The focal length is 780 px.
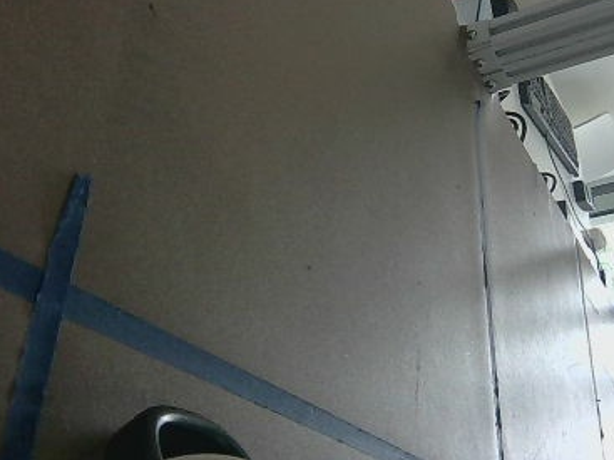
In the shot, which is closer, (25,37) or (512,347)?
(25,37)

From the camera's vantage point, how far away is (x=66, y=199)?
234 millimetres

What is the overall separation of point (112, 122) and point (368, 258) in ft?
0.62

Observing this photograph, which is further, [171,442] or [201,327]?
[201,327]

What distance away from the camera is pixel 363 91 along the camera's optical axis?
458 mm

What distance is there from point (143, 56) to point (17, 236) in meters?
0.09

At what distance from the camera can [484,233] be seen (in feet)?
2.04

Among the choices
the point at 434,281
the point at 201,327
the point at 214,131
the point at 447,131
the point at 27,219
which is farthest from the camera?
the point at 447,131

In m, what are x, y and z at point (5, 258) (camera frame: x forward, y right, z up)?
(0.212, -0.079, -0.008)

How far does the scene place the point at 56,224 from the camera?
0.23 m

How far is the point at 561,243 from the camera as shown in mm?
898

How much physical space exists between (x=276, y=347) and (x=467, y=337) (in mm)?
247

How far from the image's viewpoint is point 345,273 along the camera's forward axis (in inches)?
15.17

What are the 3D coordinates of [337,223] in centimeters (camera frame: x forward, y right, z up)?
(39.0, 1.5, 0.3)

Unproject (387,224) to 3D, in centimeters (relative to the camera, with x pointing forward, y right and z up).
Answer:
(44.6, 4.6, 0.3)

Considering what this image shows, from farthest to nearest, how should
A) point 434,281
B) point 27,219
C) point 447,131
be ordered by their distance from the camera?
point 447,131 > point 434,281 > point 27,219

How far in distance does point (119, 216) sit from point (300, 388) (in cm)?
11.7

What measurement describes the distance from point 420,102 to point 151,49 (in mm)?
293

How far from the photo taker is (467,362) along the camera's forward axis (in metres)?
0.52

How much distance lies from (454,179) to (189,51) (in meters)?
0.31

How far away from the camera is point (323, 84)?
410 millimetres

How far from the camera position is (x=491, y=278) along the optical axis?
0.61 meters

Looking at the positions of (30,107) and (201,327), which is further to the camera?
(201,327)
